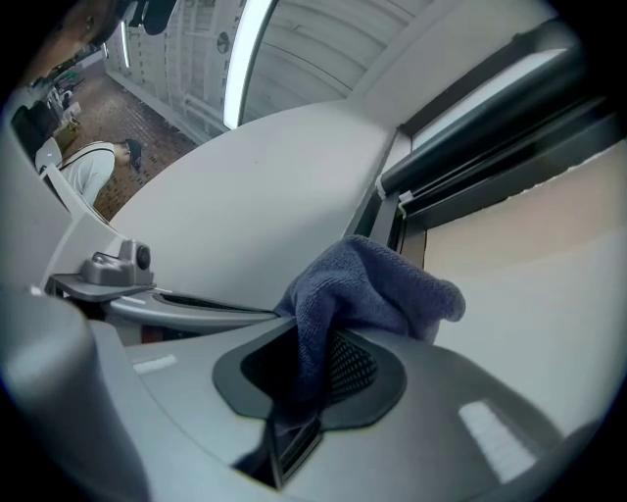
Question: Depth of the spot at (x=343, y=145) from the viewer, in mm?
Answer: 333 millimetres

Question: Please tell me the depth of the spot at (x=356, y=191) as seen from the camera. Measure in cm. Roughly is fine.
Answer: 30 centimetres

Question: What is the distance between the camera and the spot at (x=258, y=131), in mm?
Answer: 225 millimetres

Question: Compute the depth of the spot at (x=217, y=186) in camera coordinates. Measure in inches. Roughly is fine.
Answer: 7 inches

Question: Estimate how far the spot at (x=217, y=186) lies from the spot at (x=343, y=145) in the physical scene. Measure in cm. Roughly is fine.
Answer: 32 centimetres

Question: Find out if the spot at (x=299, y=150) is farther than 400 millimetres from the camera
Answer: no

